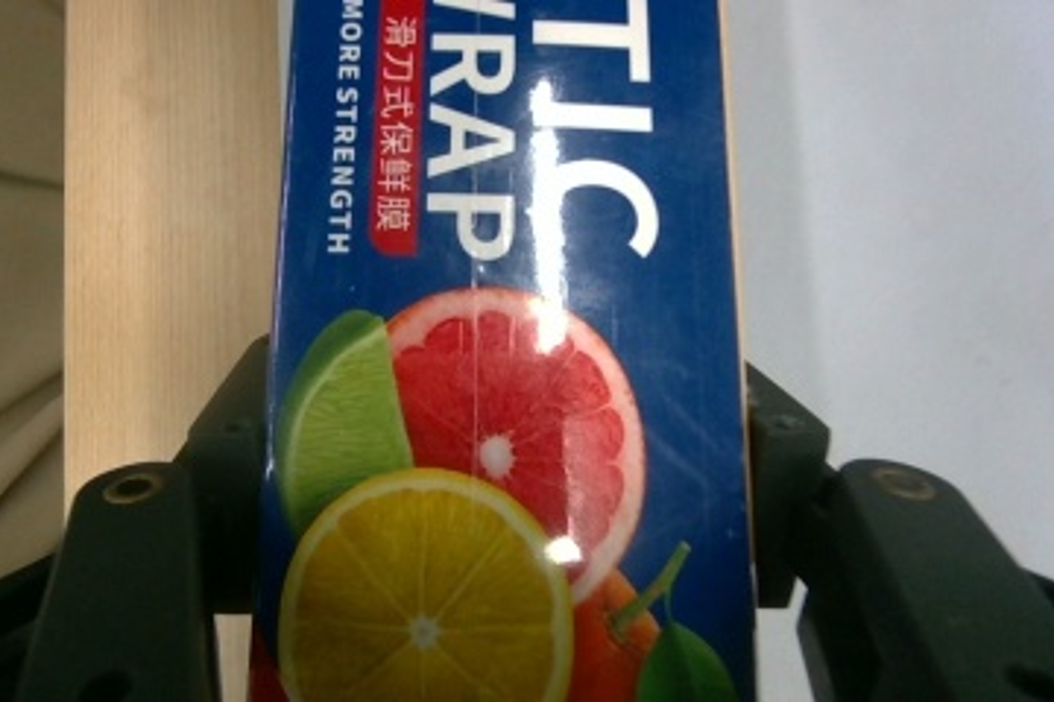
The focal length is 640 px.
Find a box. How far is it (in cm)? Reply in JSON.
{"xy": [507, 542], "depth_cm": 6.7}
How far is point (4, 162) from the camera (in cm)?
19.7
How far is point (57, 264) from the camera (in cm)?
19.9
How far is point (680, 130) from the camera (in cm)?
7.2
